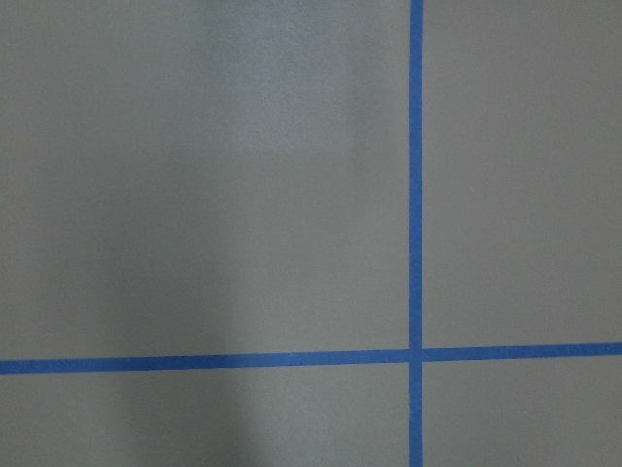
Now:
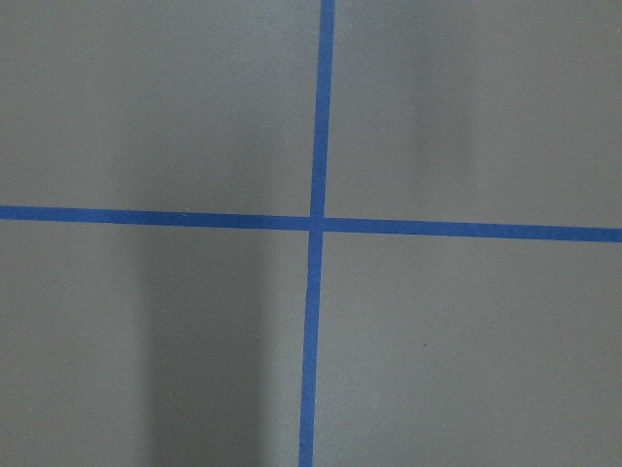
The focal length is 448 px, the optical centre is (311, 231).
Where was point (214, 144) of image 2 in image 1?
[318, 287]
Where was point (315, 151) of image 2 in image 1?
[411, 289]
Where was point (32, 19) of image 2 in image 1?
[136, 175]
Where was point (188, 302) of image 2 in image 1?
[298, 440]
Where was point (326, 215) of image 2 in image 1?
[424, 347]
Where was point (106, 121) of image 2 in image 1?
[213, 270]
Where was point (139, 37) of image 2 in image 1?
[243, 190]
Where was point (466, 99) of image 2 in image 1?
[539, 237]
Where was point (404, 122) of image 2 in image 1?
[489, 259]
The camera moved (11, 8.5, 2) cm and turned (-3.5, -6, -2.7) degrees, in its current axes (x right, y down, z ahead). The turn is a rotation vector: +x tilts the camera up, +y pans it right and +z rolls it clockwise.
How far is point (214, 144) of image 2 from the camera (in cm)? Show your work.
Same point in image 1: (318, 287)
Lens distortion: small
Corrected for the turn = (318, 287) rotated by (3.5, 6, 2.7) degrees = (363, 261)
Parallax in x = 363 - 214 = 149 px
Pixels from centre = 363 - 311 = 52 px
Depth = (focal length × move right - pixels from centre × move ahead) / parallax = (448 × 11 - 52 × 2) / 149 = (4928 - 104) / 149 = 4824 / 149 = 32.4 cm
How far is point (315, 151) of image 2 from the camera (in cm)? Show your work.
Same point in image 1: (411, 289)
Lens distortion: small
Corrected for the turn = (411, 289) rotated by (3.5, 6, 2.7) degrees = (458, 268)
Parallax in x = 458 - 315 = 143 px
Pixels from centre = 458 - 311 = 147 px
Depth = (focal length × move right - pixels from centre × move ahead) / parallax = (448 × 11 - 147 × 2) / 143 = (4928 - 294) / 143 = 4634 / 143 = 32.4 cm
